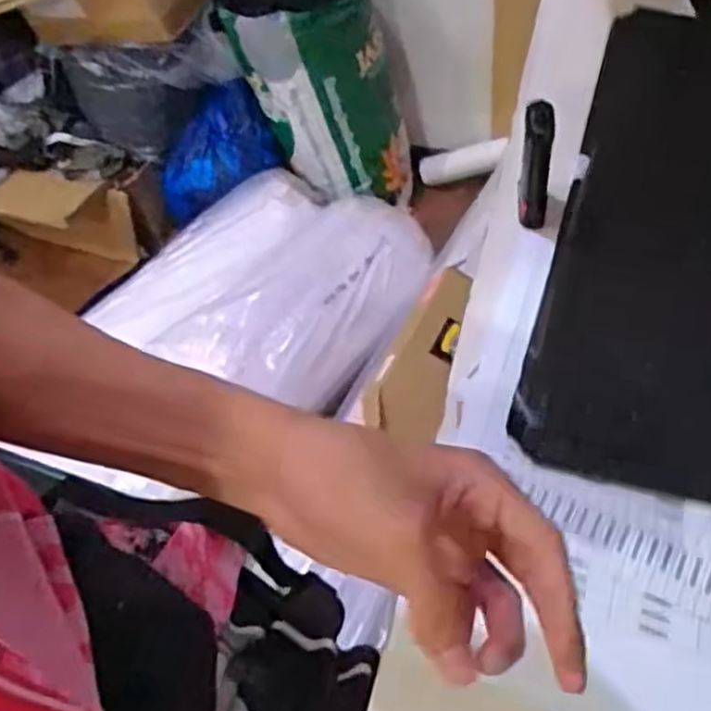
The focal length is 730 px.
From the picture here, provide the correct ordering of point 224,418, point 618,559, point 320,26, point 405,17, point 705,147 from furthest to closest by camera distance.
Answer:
point 405,17, point 320,26, point 705,147, point 618,559, point 224,418

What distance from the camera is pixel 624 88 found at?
1.956 feet

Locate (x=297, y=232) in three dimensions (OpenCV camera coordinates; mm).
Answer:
(-116, -254, 1512)

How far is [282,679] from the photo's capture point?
0.420m

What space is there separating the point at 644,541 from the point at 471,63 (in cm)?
135.4

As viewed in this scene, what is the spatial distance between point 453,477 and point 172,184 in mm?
1481

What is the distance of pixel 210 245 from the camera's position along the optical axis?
158.4 cm

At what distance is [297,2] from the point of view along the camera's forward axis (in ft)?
4.662

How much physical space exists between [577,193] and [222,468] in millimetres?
369

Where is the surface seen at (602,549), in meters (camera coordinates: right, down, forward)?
(0.135, 0.105, 0.395)

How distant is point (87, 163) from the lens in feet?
5.340

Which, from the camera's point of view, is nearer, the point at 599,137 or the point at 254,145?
the point at 599,137

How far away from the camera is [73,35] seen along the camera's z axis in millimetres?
1493

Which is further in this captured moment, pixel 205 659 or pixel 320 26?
pixel 320 26

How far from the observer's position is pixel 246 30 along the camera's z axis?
54.24 inches

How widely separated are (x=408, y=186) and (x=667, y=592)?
147.9 cm

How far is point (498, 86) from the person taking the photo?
163.8 cm

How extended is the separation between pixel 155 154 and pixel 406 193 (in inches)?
22.70

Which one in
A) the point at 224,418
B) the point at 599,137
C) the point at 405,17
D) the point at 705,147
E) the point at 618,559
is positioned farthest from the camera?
the point at 405,17

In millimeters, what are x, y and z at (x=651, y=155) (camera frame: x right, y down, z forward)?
(242, -164, 570)

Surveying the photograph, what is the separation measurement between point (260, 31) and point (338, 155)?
30.3 centimetres

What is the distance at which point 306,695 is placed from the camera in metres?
0.413

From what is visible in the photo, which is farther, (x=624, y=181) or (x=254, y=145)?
(x=254, y=145)
